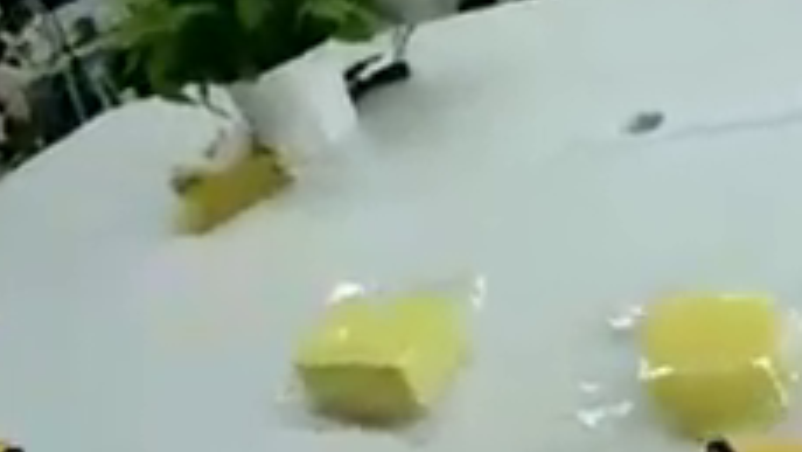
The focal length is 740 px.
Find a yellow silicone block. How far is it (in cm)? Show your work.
Pixel: (379, 355)
Endpoints: (299, 359), (464, 359)
Size in the image = 464 - 299 = 165 px
Real size ≈ 10.4 cm
Distance from the camera = focal length × real size / size in the image = 740 × 10.4 / 165 = 46.6 cm
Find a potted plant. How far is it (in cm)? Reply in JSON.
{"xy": [239, 19], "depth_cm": 80.4}
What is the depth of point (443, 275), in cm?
56.9
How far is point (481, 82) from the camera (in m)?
0.976
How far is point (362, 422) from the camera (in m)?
0.436
